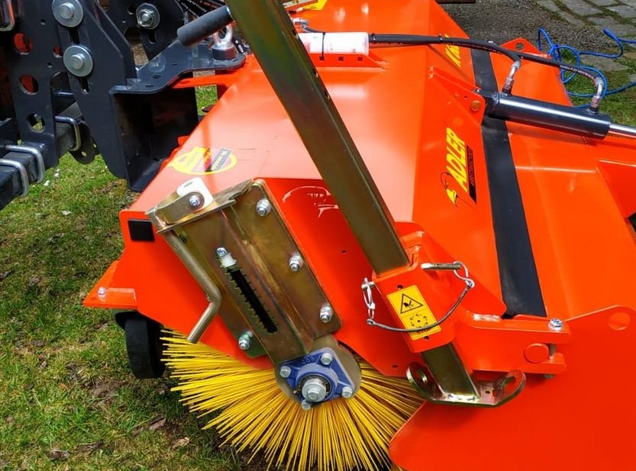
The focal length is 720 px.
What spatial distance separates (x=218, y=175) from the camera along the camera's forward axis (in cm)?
171

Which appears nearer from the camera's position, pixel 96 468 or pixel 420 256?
pixel 420 256

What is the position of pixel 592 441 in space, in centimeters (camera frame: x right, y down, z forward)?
(65, 49, 171)

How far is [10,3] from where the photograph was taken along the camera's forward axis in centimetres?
196

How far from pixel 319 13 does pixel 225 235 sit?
54.5 inches

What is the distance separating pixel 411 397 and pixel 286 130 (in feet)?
2.48

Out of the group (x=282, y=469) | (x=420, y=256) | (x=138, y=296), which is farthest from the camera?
(x=282, y=469)

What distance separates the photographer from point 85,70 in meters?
2.09

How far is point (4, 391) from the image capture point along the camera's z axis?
244 centimetres

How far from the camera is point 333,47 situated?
85.7 inches

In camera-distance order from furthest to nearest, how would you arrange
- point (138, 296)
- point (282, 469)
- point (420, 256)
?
point (282, 469) → point (138, 296) → point (420, 256)

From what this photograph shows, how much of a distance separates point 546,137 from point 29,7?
1.63 meters

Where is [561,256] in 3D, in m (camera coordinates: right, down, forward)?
(0.63, 0.05, 1.85)

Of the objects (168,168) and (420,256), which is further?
(168,168)

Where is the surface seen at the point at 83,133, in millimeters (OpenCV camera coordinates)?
(-759, -332, 2321)

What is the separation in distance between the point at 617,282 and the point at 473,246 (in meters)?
0.37

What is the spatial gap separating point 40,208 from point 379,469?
90.9 inches

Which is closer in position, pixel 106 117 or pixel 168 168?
pixel 168 168

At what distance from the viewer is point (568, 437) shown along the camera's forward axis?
172cm

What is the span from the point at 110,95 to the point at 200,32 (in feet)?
2.13

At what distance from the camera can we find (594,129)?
2224mm

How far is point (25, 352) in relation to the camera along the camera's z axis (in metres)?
2.61

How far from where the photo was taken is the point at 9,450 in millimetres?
2217
